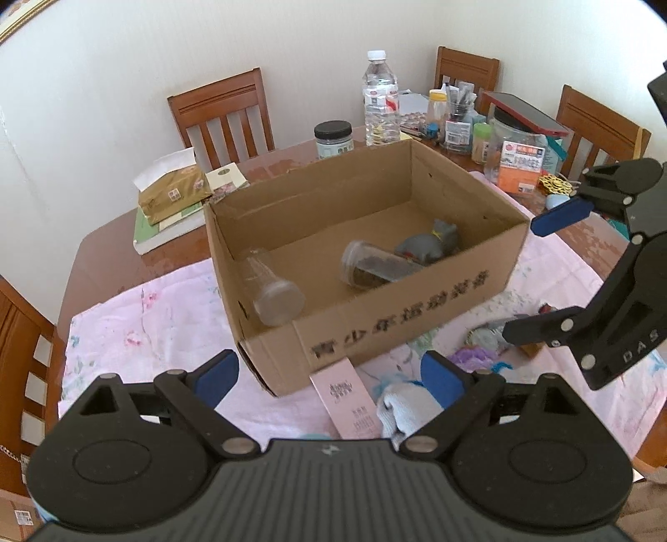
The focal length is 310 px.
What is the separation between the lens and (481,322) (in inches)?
12.12

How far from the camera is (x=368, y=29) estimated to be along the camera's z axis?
3.423ft

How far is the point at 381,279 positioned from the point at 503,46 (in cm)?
127.7

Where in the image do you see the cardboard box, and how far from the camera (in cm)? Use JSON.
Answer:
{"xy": [400, 317], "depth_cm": 26.2}

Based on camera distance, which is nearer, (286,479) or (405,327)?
(286,479)

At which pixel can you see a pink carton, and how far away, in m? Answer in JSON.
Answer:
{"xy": [348, 402], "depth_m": 0.243}

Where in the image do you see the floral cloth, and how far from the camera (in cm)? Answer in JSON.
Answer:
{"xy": [138, 334], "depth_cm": 34.8}

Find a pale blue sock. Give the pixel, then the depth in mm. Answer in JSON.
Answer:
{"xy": [402, 411], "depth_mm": 204}

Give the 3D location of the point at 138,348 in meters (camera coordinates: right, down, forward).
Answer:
(-0.243, 0.086, 0.333)

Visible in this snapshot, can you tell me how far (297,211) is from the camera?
1.330ft

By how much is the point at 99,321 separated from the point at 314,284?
13.07 inches

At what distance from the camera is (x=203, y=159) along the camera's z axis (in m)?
1.16

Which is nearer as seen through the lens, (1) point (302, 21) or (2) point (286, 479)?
(2) point (286, 479)

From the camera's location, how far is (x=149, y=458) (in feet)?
0.16

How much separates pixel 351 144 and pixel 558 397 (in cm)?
55.8

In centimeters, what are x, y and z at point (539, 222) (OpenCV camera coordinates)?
(15.7, -4.3, 19.0)

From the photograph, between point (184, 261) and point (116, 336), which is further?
point (184, 261)

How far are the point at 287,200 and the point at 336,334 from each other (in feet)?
0.71

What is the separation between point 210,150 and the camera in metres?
1.14

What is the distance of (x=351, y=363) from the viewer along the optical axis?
26.9cm

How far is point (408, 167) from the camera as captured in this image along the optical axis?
0.42 m
